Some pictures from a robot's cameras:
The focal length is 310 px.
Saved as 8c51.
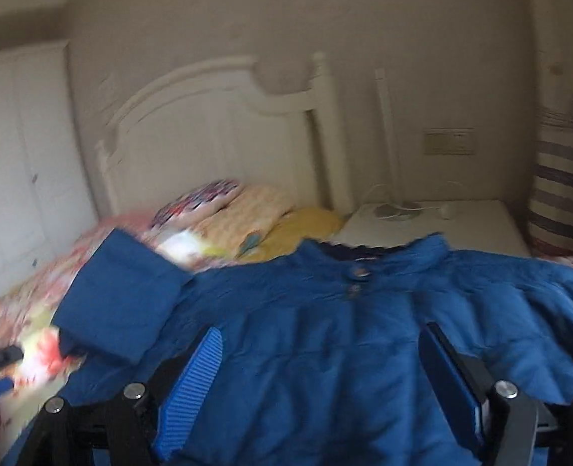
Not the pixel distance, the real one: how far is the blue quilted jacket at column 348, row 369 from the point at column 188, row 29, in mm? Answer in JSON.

{"answer_mm": 1477}

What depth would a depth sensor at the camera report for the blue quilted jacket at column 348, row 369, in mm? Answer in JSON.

{"answer_mm": 193}

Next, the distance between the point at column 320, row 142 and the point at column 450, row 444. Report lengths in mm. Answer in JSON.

{"answer_mm": 1016}

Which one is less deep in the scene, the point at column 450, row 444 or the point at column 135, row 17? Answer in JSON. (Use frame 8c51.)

{"answer": "point at column 450, row 444"}

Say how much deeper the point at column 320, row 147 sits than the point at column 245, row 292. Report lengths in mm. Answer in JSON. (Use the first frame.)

{"answer_mm": 698}

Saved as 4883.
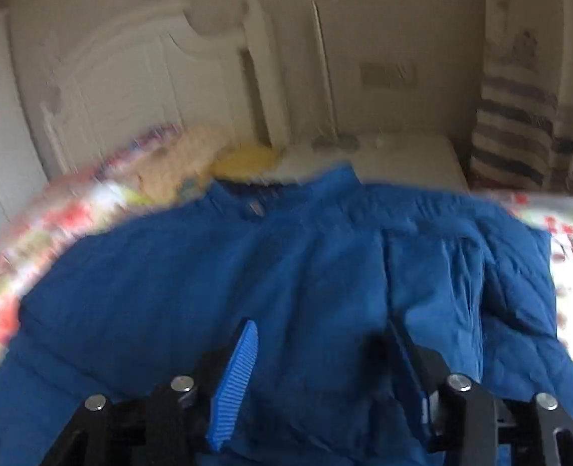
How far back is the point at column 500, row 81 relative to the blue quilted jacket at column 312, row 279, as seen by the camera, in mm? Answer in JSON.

{"answer_mm": 332}

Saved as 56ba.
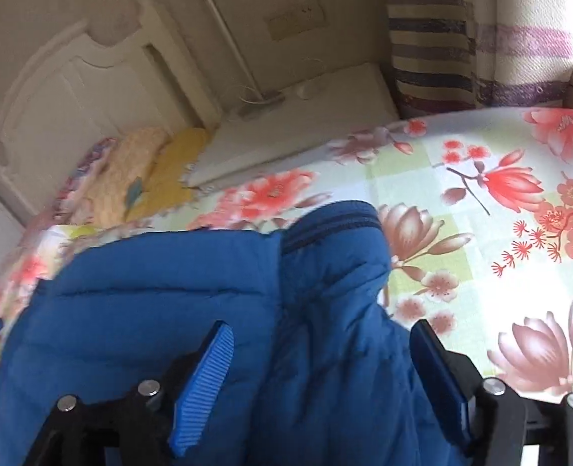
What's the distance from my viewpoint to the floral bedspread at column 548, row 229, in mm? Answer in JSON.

{"answer_mm": 152}

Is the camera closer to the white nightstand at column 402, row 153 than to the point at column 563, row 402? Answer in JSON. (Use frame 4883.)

{"answer": false}

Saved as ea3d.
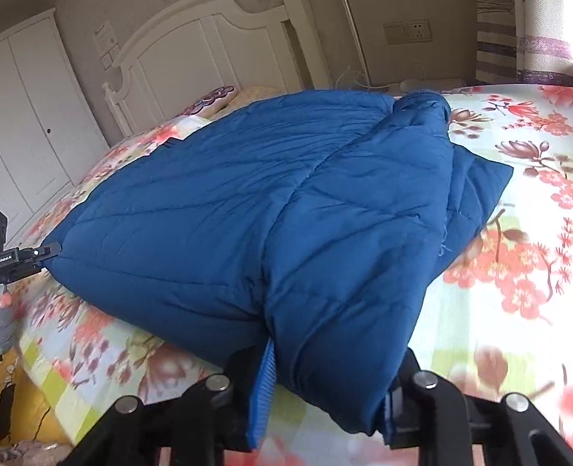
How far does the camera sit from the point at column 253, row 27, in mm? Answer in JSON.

{"answer_mm": 1114}

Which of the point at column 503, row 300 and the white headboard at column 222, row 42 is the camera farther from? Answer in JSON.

{"answer": "white headboard at column 222, row 42"}

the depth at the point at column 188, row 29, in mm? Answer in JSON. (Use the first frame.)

{"answer_mm": 1139}

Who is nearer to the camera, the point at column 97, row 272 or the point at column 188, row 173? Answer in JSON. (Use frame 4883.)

{"answer": "point at column 97, row 272"}

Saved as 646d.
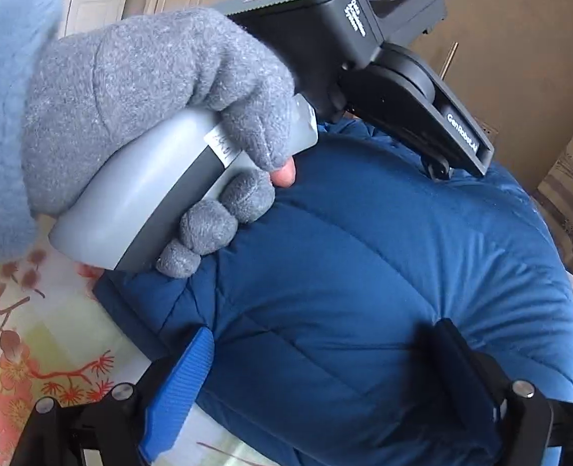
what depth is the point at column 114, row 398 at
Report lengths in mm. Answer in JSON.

{"answer_mm": 65}

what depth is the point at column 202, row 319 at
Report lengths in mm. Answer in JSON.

{"answer_mm": 115}

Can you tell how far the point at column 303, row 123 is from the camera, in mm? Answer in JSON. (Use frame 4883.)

{"answer_mm": 1026}

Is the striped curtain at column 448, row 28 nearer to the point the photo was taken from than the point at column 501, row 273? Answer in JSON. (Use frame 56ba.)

{"answer": false}

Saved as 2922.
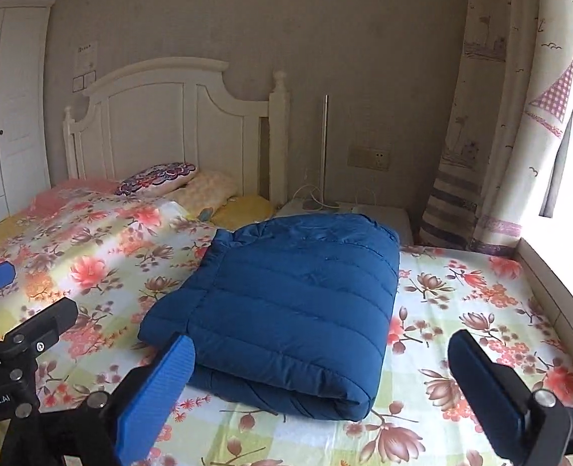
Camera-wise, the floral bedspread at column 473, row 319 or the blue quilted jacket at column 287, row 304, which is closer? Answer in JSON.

{"answer": "blue quilted jacket"}

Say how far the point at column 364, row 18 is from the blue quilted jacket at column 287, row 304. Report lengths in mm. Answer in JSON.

{"answer_mm": 1235}

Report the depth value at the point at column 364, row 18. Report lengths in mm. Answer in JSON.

{"answer_mm": 1021}

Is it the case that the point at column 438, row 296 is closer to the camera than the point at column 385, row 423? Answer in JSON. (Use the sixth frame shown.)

{"answer": false}

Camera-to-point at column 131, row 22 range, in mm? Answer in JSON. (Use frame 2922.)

{"answer_mm": 1286}

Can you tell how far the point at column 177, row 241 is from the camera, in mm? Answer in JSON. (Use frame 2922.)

{"answer_mm": 652}

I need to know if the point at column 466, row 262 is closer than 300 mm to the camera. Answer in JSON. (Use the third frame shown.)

{"answer": true}

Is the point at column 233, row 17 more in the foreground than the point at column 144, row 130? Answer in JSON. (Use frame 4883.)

{"answer": true}

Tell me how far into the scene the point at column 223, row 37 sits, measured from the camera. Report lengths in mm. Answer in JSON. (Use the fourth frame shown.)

{"answer_mm": 1201}

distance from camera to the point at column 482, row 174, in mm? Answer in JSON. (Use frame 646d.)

{"answer_mm": 132}

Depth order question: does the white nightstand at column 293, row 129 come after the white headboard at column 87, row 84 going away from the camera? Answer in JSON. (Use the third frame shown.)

{"answer": false}

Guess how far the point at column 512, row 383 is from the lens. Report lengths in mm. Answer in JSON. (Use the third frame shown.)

{"answer_mm": 112}

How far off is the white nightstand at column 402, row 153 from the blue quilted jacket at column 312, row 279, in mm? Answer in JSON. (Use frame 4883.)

{"answer_mm": 736}

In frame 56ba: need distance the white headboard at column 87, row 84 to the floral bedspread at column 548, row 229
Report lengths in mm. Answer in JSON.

{"answer_mm": 1342}

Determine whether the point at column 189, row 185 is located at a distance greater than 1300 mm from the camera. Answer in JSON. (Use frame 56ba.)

{"answer": false}

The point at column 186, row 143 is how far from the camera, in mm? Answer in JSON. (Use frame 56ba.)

{"answer_mm": 944}

